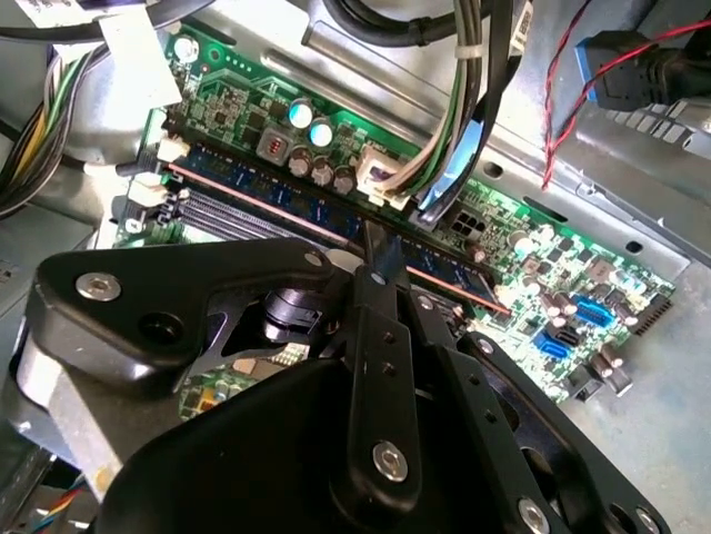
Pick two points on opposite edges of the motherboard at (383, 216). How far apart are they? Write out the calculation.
Physical span ~ 24.0 cm
Edges: (146, 132), (660, 314)
Apparent span = sqrt((660 - 146)**2 + (314 - 132)**2) = 545 px
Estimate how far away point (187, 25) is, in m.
0.146
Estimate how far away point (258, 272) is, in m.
0.095
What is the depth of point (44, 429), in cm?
7.2
